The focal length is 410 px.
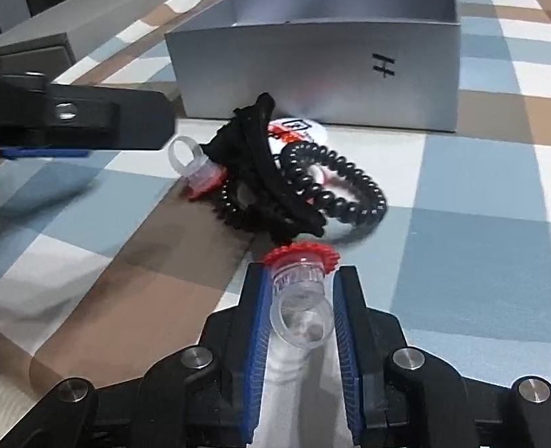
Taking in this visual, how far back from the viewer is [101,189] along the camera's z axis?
0.237m

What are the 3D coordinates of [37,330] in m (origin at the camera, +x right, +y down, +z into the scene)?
(-0.108, 0.051, 0.162)

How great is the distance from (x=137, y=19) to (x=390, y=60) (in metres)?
0.479

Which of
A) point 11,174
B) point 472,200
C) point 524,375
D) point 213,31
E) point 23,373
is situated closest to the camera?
point 524,375

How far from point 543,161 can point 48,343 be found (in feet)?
0.839

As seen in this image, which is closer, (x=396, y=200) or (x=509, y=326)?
(x=509, y=326)

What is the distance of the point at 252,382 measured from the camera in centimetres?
8.1

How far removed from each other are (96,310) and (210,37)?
0.168m

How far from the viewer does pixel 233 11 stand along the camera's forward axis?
308mm

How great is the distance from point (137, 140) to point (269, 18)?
23.3 cm

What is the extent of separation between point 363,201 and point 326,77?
8.1cm

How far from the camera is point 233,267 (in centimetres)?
17.5

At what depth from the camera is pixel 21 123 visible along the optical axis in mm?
82

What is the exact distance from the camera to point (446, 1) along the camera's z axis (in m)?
0.243

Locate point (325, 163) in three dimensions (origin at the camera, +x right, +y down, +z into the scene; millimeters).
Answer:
(24, -29, 195)

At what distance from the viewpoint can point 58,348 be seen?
6.06 inches

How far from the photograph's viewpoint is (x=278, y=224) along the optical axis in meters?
0.148

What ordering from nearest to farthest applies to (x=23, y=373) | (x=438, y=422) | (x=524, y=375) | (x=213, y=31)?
(x=438, y=422) → (x=524, y=375) → (x=23, y=373) → (x=213, y=31)

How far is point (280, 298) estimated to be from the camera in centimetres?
12.2

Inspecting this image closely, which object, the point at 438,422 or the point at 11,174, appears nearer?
the point at 438,422

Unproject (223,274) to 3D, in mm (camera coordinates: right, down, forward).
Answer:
(-22, 21, 173)

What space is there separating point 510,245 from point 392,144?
0.092m

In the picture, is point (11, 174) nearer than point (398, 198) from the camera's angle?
No
